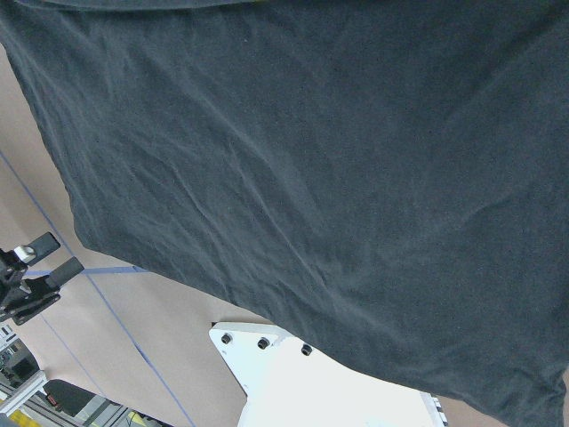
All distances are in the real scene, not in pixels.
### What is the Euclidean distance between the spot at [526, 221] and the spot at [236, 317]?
roughly 327 millimeters

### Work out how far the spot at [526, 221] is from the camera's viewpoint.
roughly 231 millimeters

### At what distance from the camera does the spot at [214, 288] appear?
roughly 448 millimeters

